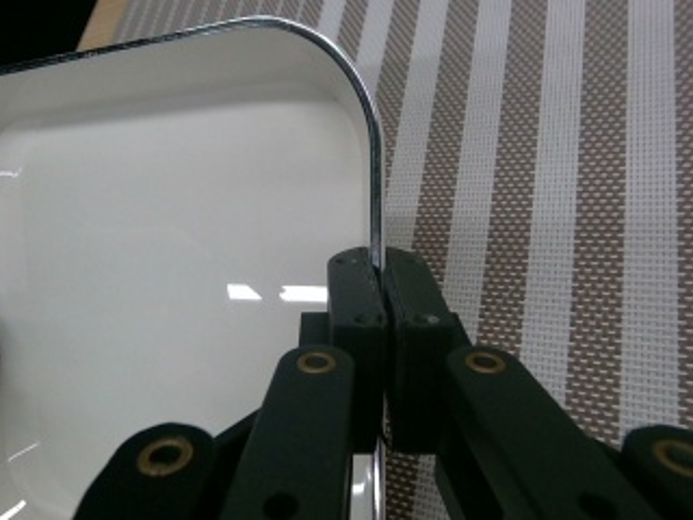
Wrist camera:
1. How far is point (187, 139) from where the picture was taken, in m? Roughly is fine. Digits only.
0.13
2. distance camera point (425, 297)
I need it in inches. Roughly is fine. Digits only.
3
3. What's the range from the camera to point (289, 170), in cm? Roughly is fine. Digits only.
11
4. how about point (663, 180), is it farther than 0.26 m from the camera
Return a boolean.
false
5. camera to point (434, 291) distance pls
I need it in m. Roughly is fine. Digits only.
0.08
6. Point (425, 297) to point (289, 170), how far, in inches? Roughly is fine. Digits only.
2
